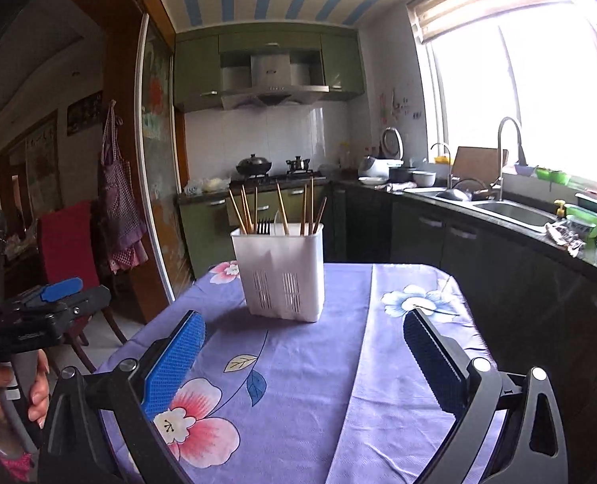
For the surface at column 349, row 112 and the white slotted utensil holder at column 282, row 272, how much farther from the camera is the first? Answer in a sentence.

In this image, the surface at column 349, row 112 is behind the white slotted utensil holder at column 282, row 272 by roughly 1.96 m.

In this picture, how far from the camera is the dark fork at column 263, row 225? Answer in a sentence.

The estimated depth of the dark fork at column 263, row 225 from the camera is 0.43 m.

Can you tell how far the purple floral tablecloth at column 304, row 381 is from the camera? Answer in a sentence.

The camera depth at the purple floral tablecloth at column 304, row 381 is 0.28 m.

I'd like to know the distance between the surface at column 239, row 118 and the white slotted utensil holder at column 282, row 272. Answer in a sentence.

A straight line from the surface at column 239, row 118 to the white slotted utensil holder at column 282, row 272 would be 2.26 m long.

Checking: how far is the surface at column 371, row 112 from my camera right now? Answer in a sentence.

In this image, the depth of the surface at column 371, row 112 is roughly 1.98 m.

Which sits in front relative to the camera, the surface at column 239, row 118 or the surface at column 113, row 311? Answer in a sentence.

Looking at the surface at column 239, row 118 and the surface at column 113, row 311, the camera sits closer to the surface at column 113, row 311.

